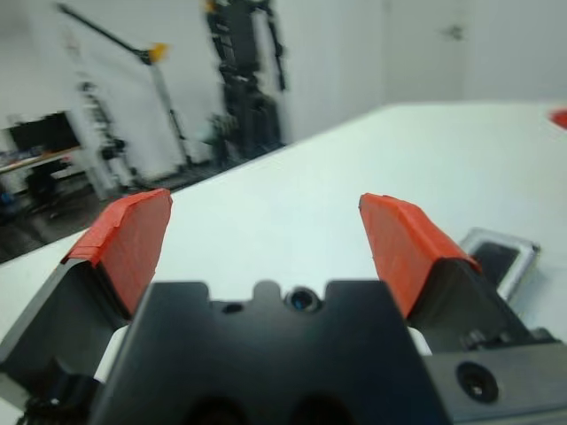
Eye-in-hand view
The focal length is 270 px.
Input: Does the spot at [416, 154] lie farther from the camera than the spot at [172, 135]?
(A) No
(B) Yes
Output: (A)
